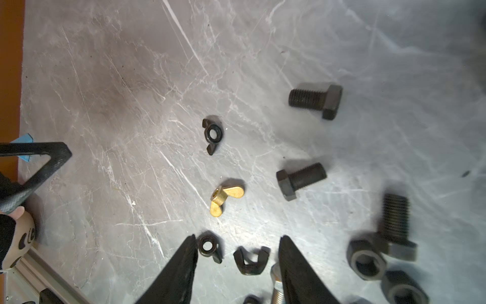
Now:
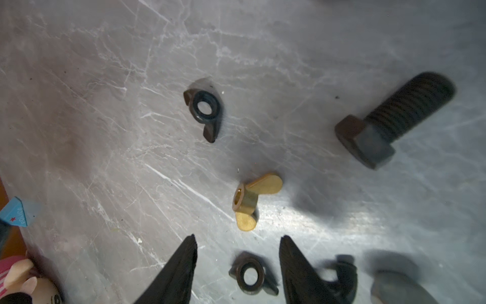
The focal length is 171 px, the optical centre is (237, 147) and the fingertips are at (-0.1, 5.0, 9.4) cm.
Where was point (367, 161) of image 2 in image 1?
[285, 196]
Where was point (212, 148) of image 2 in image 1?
[209, 158]
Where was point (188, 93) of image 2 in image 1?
[206, 122]
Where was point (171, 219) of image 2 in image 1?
[165, 195]
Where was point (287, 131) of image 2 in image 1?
[255, 165]
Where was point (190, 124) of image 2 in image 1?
[200, 138]
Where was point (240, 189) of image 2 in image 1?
[218, 188]
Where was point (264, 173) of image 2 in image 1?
[235, 184]
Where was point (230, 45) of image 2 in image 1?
[239, 105]
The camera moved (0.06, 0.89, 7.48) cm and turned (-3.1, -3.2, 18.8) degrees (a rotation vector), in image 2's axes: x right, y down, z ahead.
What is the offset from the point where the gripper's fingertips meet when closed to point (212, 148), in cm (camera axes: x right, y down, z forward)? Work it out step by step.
In image 1: (209, 158)
Lens distortion: small
With the camera's turn undone = (209, 158) rotated by (3.1, 3.2, -18.8) degrees = (222, 156)
Disparity in x = 222 - 212 = 10 px
Pixels from centre = 222 - 237 = -15 px
Depth = (focal length × move right - pixels from centre × move ahead) / disparity = (171 × 0.06 - (-15) × 7.48) / 10 = (10.26 - (-112.2)) / 10 = 122.46 / 10 = 12.2 cm
Right of the camera = (x - centre x) × depth / focal length = (212 - 237) × 12.2 / 171 = -1.8 cm
Down from the camera = (y - centre y) × depth / focal length = (148 - 147) × 12.2 / 171 = 0.1 cm
Offset = (right, down, depth) - fingertips = (-1.8, 0.1, 12.2) - (-0.1, 5.0, 9.4) = (-1.7, -4.9, 2.8) cm
Would the fingertips close on that exact spot? no
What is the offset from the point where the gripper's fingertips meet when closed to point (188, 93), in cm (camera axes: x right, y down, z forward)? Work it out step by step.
In image 1: (206, 122)
Lens distortion: small
With the camera's turn undone = (206, 122) rotated by (3.1, 3.2, -18.8) degrees = (208, 123)
Disparity in y = 123 - 93 = 30 px
Pixels from centre = 123 - 147 = -24 px
Depth = (focal length × move down - pixels from centre × move ahead) / disparity = (171 × 0.89 - (-24) × 7.48) / 30 = (152.19 - (-179.52)) / 30 = 331.71 / 30 = 11.1 cm
Right of the camera ≈ -3.2 cm
Down from the camera ≈ -3.3 cm
Offset = (right, down, depth) - fingertips = (-3.2, -3.3, 11.1) - (-0.1, 5.0, 9.4) = (-3.1, -8.3, 1.7) cm
Would the fingertips close on that exact spot? no
